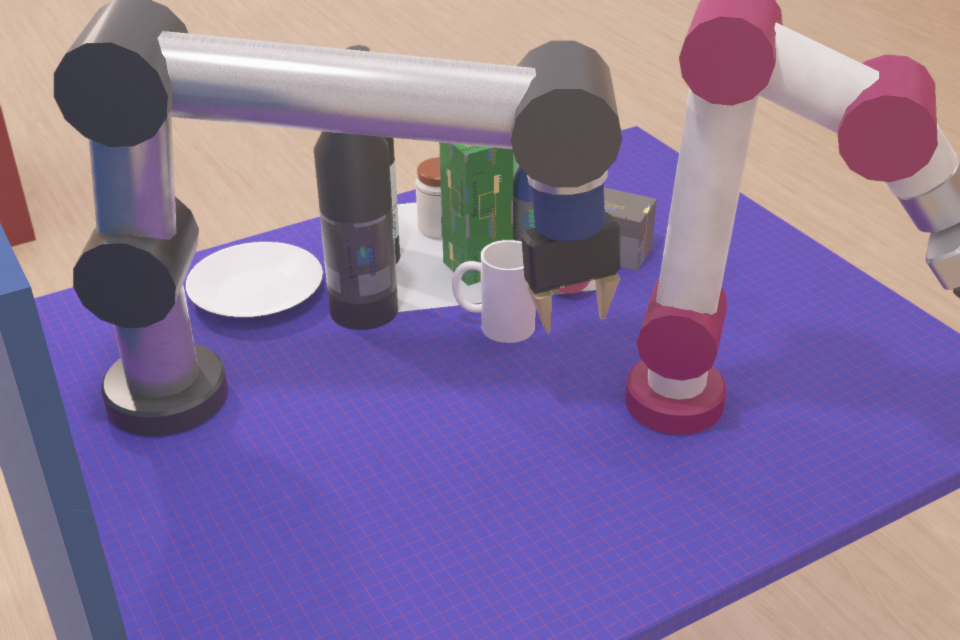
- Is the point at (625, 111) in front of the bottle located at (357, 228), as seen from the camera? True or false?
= false
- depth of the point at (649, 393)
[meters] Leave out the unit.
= 1.33
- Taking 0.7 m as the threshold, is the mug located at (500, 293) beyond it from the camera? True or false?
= true
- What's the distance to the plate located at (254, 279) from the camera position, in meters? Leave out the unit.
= 1.59
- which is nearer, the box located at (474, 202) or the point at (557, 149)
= point at (557, 149)
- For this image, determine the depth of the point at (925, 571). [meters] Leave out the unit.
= 2.16
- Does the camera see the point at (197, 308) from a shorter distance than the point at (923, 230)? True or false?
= false
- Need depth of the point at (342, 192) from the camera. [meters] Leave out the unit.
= 1.38
